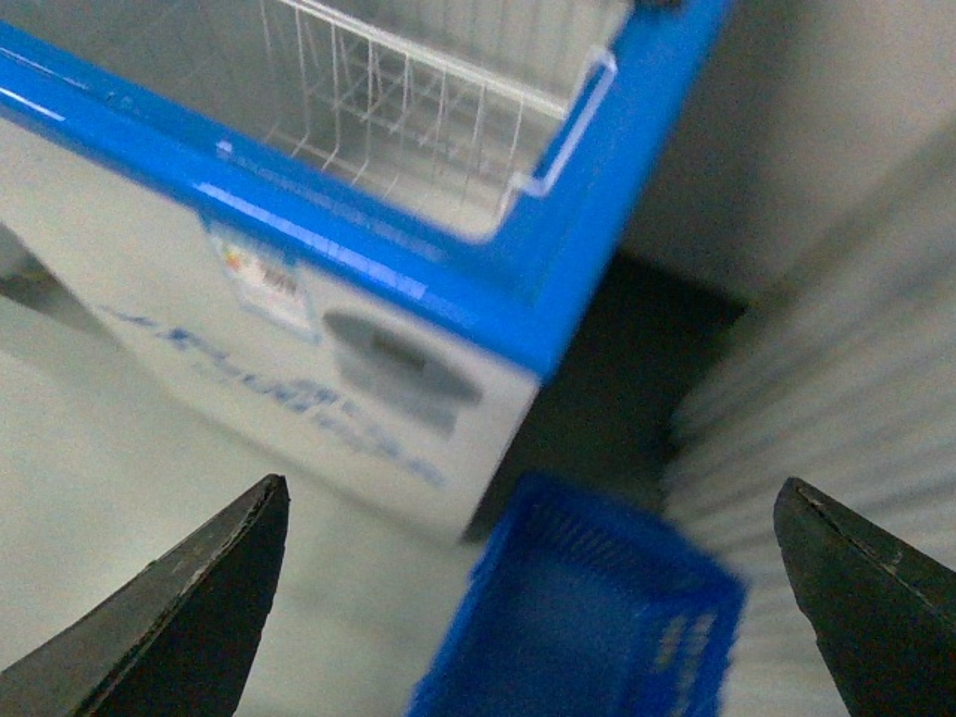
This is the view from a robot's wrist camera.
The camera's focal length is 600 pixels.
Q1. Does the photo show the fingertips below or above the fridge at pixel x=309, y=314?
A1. below

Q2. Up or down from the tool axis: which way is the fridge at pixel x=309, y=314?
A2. down

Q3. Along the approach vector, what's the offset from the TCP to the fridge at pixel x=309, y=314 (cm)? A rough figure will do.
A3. 18

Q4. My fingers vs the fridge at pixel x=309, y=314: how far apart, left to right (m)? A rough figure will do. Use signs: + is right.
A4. -0.09

